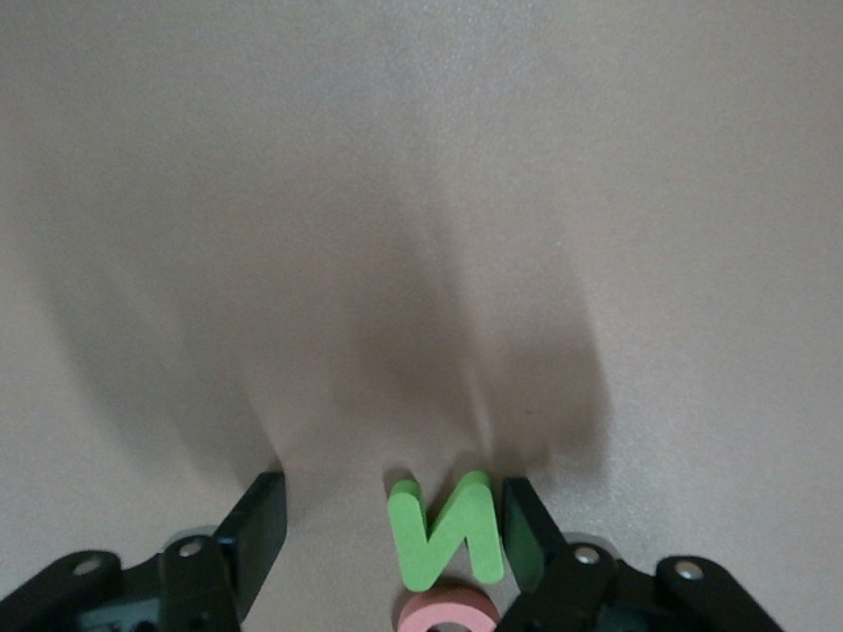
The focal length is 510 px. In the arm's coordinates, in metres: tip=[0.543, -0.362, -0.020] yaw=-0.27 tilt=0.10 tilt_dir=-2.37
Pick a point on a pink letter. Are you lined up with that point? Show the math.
Pink letter: pixel (448, 612)
Where the gripper would land: (393, 514)
Offset right in the picture ≈ 0.018 m
Offset up in the picture ≈ -0.021 m
Picture right, in the arm's axes = (cos(yaw), sin(yaw)) = (cos(-0.27), sin(-0.27)) = (0.964, -0.267)
Picture up, in the arm's axes = (-sin(yaw), cos(yaw)) = (0.267, 0.964)
Move = offset right * picture right + offset up * picture up = 0.018 * (0.964, -0.267) + (-0.021) * (0.267, 0.964) = (0.012, -0.025) m
Target = tip + move = (0.543, -0.362) + (0.012, -0.025) = (0.555, -0.387) m
Distance to move = sqrt(0.012^2 + (-0.025)^2) = 0.028 m
Lined up (within 0.02 m)? 0.028 >= 0.02, so no
